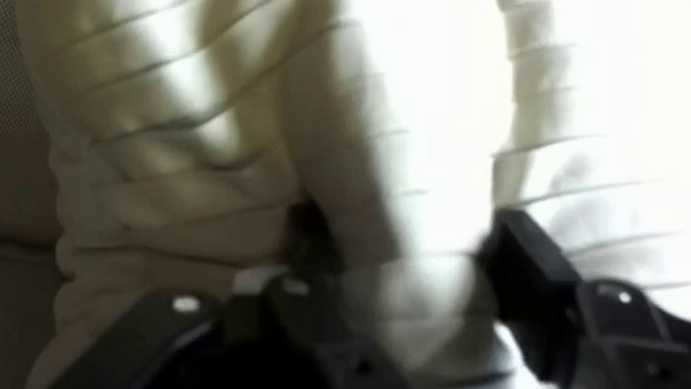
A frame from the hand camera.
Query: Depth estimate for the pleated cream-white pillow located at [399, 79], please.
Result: 15 cm
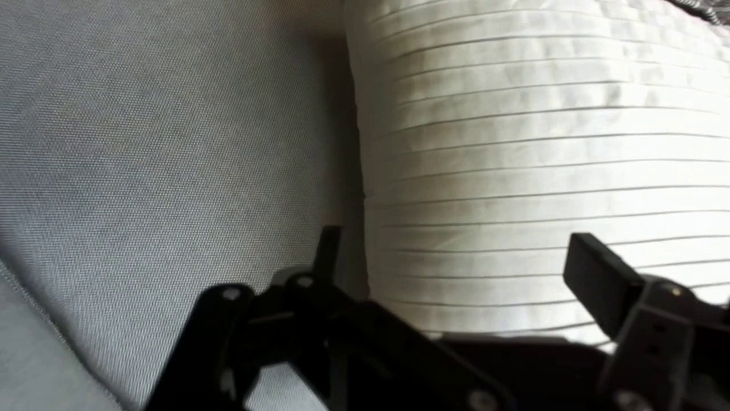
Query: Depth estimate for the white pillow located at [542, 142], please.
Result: 21 cm
